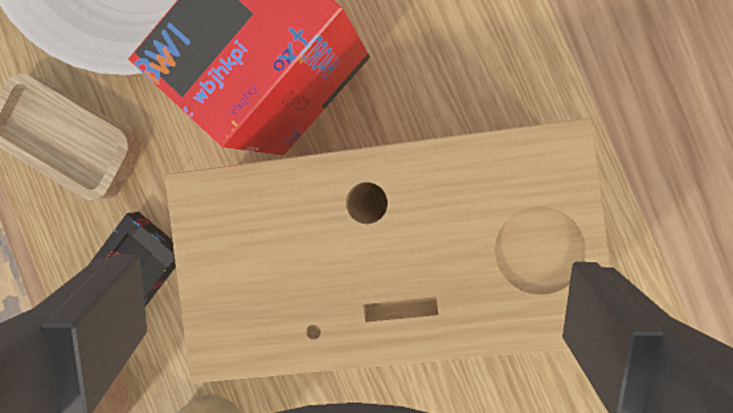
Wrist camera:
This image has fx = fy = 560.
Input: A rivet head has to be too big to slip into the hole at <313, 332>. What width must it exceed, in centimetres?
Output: 0.6 centimeters
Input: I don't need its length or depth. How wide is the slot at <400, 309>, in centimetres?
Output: 0.7 centimeters
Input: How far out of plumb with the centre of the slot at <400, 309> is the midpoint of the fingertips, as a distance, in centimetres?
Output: 2.5 centimeters
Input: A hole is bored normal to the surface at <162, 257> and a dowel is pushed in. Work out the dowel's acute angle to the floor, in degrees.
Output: 89 degrees
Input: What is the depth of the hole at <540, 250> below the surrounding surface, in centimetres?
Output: 0.3 centimeters
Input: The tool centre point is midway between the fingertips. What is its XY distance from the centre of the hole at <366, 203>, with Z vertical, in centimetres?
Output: 2.1 centimeters
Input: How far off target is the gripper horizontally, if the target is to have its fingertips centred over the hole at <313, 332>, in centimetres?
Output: 4.7 centimeters
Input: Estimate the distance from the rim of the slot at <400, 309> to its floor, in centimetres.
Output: 0.7 centimeters
